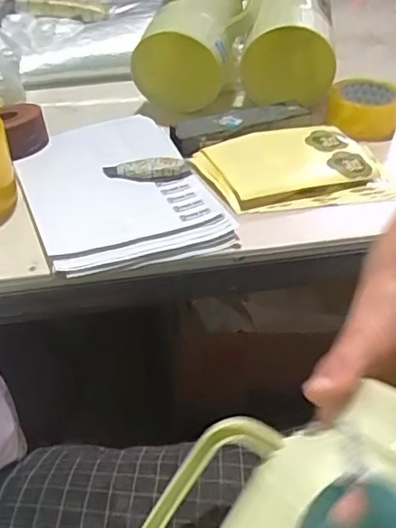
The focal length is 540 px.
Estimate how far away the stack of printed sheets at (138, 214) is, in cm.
69.7
